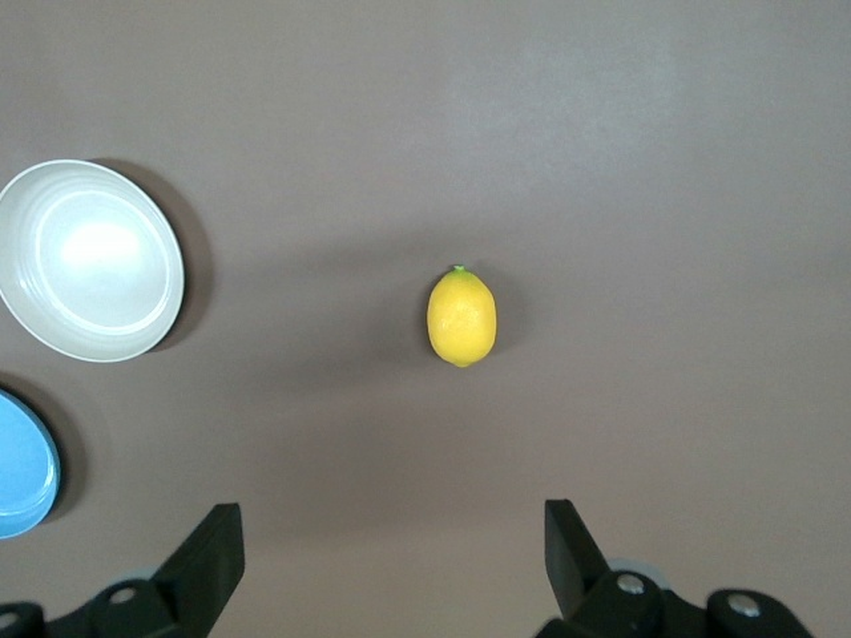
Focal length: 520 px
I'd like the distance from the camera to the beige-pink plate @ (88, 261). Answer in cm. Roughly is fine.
51
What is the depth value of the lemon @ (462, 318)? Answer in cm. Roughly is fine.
44
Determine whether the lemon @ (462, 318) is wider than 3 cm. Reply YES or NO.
YES.
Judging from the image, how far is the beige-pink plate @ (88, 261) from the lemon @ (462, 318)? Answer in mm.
380
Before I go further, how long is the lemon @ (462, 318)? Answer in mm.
90
